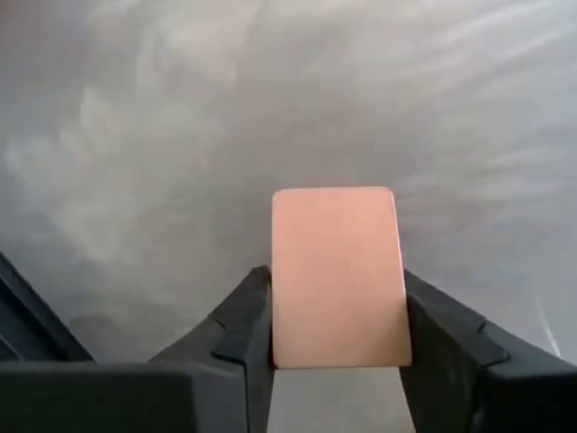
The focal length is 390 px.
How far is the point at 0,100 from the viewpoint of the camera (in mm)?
100

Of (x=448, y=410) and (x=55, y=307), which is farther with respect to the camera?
(x=55, y=307)

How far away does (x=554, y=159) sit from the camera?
0.356ft

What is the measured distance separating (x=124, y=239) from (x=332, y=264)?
0.07 meters

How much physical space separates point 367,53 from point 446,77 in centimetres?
2.2

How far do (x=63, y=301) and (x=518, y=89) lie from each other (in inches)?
5.76

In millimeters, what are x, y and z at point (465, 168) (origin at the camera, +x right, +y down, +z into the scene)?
(50, -13, 109)

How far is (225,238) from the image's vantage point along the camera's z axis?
116 millimetres

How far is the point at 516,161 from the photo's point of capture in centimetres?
10.9

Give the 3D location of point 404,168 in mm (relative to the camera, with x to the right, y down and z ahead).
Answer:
(32, -13, 109)

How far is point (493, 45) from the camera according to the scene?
98 millimetres

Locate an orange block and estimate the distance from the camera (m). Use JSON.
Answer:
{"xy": [335, 276], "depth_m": 0.086}

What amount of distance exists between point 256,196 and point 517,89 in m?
0.07

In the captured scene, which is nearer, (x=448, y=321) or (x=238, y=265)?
(x=448, y=321)

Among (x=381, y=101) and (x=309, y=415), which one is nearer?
(x=381, y=101)

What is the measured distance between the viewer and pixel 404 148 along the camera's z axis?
0.351 feet

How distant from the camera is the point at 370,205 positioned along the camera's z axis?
0.299 ft

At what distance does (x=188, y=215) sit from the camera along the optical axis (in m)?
0.11
